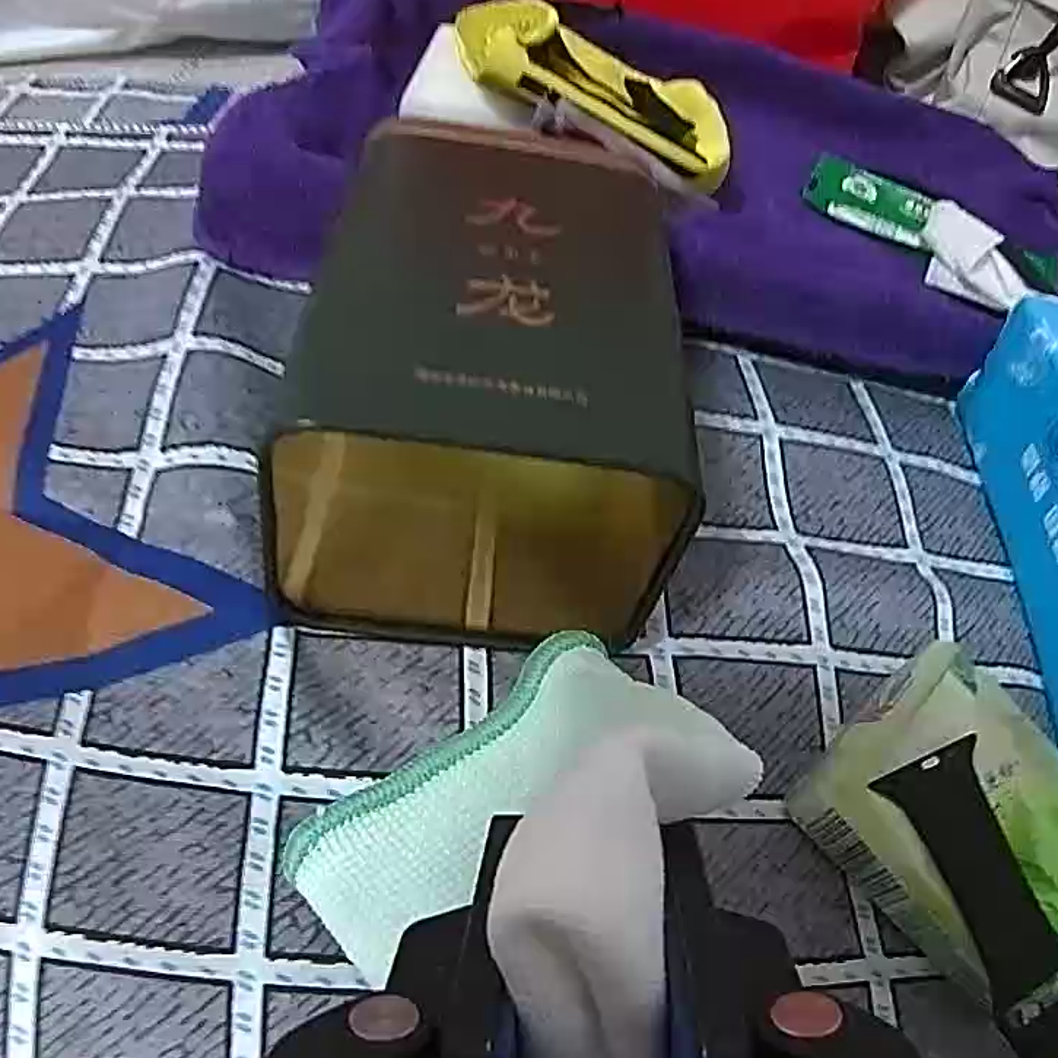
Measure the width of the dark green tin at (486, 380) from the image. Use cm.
7.6 centimetres
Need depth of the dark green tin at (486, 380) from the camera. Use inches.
6.1 inches
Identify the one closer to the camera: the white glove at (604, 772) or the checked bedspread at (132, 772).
the white glove
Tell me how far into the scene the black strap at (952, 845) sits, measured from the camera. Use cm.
17.6 centimetres
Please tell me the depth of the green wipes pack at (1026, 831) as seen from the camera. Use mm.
182 millimetres
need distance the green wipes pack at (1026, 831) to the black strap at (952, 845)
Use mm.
23 millimetres
